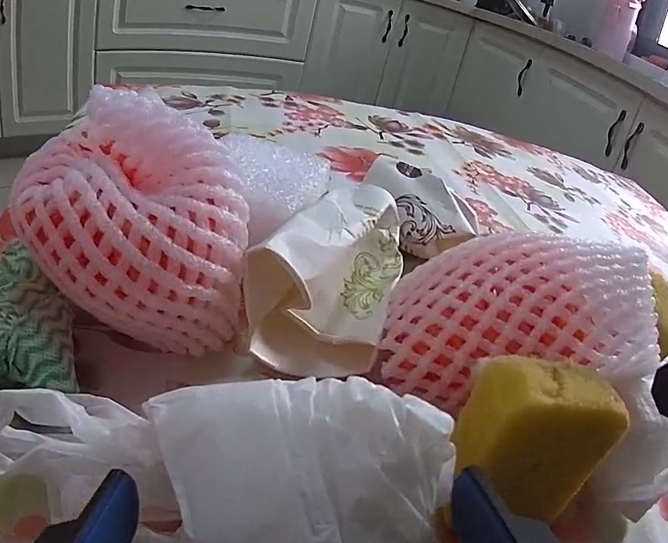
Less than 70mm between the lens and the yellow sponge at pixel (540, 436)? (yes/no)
No

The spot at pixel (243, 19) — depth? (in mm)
It's about 1484mm away.

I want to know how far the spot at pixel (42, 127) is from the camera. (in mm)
Roughly 1511mm from the viewpoint.

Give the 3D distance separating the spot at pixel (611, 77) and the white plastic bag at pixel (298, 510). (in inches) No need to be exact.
51in

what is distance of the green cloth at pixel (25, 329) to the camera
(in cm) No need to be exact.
Close to 14cm.

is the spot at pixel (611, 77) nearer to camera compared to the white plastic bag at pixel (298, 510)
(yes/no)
No

